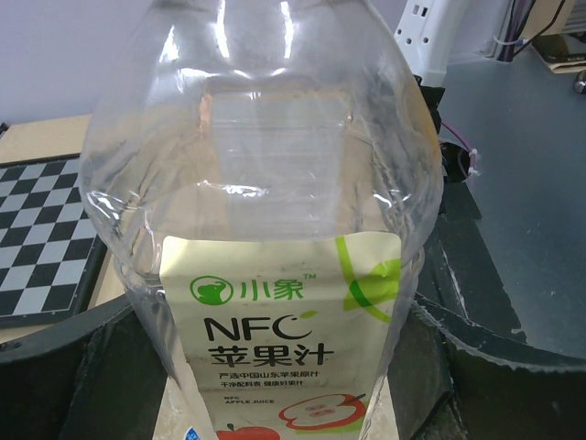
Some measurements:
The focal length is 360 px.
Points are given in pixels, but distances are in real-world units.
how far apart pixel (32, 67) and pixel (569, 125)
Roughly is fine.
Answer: Roughly 94 centimetres in a straight line.
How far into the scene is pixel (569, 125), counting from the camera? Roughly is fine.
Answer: 53 centimetres, roughly.
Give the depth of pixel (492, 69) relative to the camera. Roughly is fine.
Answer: About 65 centimetres from the camera.
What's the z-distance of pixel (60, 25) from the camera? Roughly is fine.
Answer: About 62 centimetres from the camera.
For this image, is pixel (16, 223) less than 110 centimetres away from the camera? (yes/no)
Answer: yes
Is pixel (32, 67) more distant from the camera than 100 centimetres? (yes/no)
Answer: no
